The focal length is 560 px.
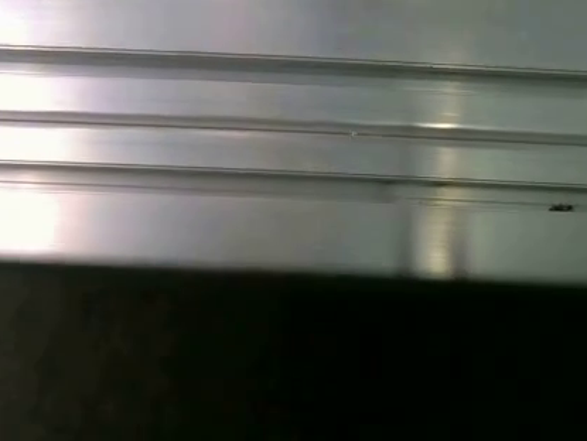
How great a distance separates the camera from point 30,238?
0.623 feet

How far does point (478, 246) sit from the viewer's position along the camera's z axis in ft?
0.666

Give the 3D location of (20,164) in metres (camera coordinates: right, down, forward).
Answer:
(-0.096, -0.020, 0.192)

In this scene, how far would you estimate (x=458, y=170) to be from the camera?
8.10 inches

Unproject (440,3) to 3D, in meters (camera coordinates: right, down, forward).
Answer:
(0.051, -0.075, 0.208)

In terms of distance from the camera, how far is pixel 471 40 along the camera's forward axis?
0.207 m

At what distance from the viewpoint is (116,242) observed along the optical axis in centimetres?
19.2

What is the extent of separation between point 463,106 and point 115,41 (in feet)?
0.406

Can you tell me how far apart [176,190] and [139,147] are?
0.064 ft

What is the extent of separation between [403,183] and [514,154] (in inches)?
1.59

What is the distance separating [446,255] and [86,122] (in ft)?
0.440

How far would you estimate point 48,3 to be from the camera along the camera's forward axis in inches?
7.66

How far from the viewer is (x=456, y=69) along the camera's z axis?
0.206m

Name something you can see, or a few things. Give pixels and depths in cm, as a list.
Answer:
- slatted metal table [248, 82]: 20.0 cm

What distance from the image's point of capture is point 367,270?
7.82 inches
